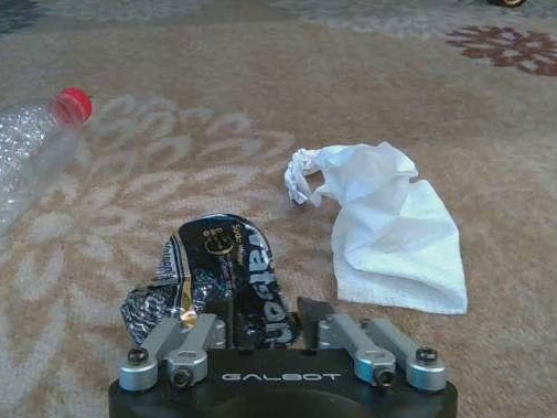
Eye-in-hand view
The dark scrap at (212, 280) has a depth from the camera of 21.2 centimeters.
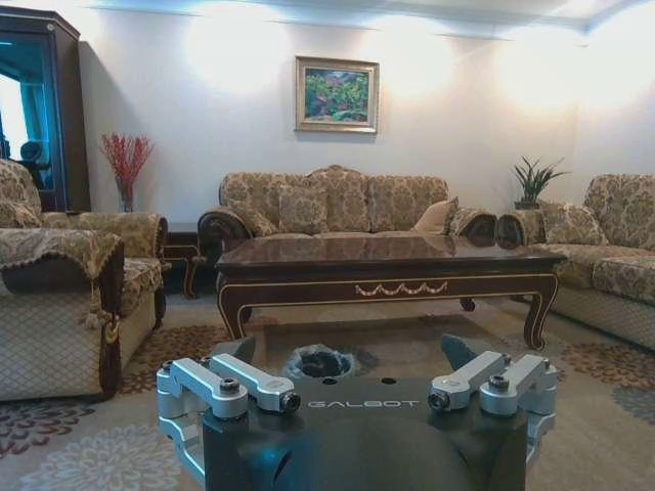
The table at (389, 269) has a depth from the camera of 188.6 centimeters.
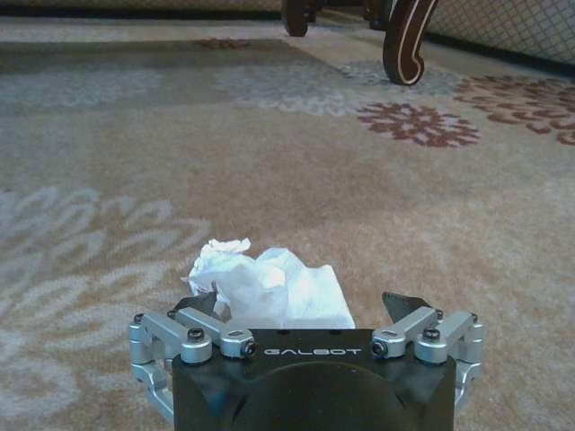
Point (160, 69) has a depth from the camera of 84.9 centimeters.
